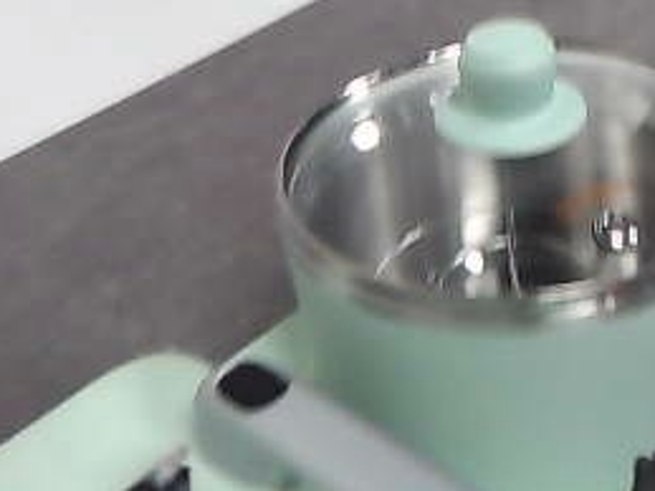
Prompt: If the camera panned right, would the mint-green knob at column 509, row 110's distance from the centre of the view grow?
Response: no

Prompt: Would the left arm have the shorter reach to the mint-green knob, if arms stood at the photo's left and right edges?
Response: no

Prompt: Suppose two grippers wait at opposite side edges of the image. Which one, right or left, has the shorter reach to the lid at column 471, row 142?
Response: right

